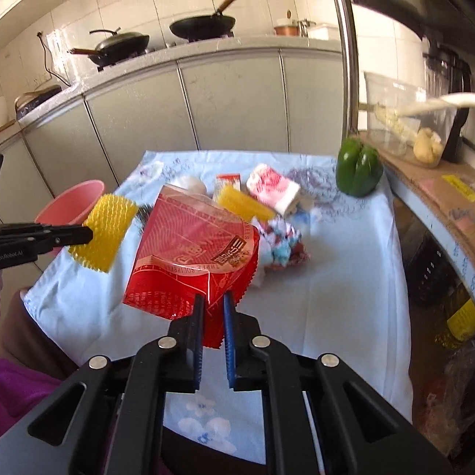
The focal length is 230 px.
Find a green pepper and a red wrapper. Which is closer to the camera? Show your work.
Green pepper: pixel (358, 174), depth ~ 26.6 cm
Red wrapper: pixel (196, 248), depth ~ 13.7 cm
Compare the depths: 13.7 < 26.6
Closer to the camera: red wrapper
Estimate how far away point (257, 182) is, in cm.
32.8
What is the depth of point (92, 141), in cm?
79.5
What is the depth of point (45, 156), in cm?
78.6
